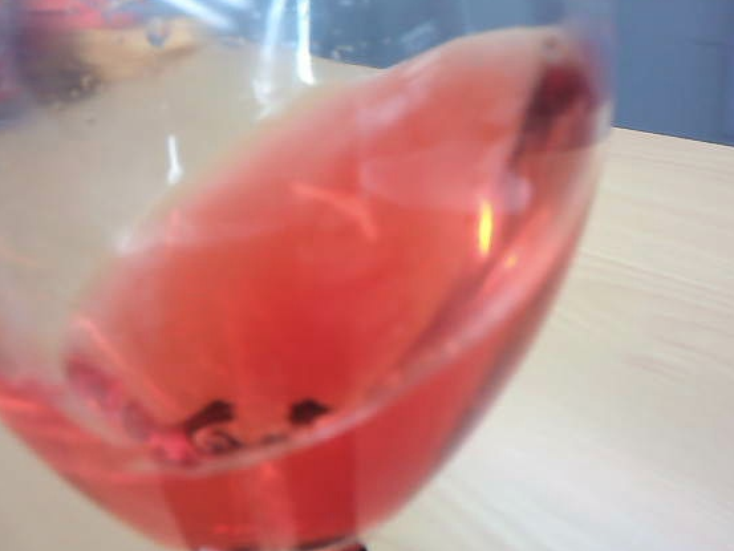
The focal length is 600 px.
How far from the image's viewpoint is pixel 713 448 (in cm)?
27.0

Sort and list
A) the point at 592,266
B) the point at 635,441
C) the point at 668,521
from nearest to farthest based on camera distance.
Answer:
the point at 668,521
the point at 635,441
the point at 592,266

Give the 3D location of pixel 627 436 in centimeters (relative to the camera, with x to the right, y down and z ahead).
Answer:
(12.1, 7.5, 28.3)

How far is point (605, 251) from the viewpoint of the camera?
1.273ft

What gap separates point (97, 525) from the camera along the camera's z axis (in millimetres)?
300

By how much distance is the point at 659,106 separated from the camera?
163.3 cm

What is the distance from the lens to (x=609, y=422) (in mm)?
290

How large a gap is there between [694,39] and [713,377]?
1496mm

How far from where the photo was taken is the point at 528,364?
0.328 meters

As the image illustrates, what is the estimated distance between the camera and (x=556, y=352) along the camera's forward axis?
0.330 meters

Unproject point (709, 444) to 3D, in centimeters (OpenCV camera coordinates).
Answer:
(15.3, 7.5, 27.2)

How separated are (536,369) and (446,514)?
0.095 m

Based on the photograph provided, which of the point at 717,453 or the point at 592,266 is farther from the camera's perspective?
the point at 592,266

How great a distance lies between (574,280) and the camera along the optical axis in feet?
1.223

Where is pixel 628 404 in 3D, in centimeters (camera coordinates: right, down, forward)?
(12.7, 6.3, 29.6)

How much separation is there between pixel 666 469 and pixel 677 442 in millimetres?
16

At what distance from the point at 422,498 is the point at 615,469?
8.7 centimetres

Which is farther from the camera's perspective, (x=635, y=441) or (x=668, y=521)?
(x=635, y=441)

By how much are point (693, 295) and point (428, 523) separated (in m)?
0.201

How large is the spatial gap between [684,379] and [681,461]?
49 mm

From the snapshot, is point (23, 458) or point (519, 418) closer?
point (519, 418)

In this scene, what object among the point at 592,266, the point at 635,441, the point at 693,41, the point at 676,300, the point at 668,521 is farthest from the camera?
the point at 693,41

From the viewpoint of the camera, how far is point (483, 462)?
0.939 feet
